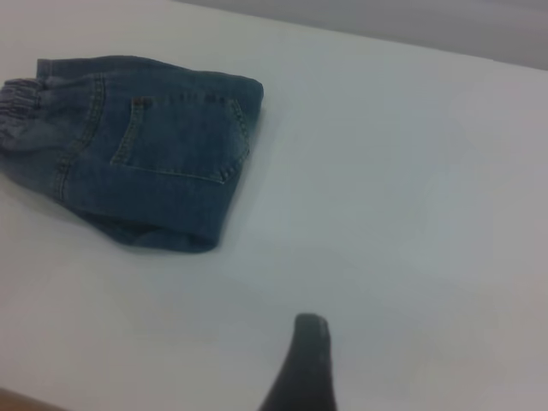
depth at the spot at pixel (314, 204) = 533 mm
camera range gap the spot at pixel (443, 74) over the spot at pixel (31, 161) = 193 mm
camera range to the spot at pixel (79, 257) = 484 mm
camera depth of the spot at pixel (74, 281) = 469 mm
